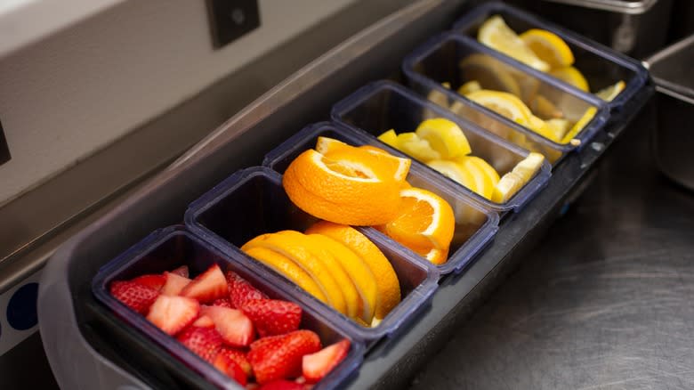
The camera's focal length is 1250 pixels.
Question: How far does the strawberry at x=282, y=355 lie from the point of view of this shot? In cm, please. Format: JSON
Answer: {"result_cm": 61.0}

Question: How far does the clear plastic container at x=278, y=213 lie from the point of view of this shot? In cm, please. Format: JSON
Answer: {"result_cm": 71.8}

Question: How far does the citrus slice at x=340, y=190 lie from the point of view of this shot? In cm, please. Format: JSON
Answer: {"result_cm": 67.3}

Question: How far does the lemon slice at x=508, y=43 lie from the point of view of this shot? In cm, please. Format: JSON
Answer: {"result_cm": 85.4}

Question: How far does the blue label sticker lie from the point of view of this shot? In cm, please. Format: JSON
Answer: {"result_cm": 67.6}

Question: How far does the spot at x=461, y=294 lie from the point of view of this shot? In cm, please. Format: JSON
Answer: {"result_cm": 66.2}

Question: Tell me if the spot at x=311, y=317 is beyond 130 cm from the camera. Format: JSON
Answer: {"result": false}

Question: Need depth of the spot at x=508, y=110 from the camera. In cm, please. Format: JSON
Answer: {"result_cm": 79.4}

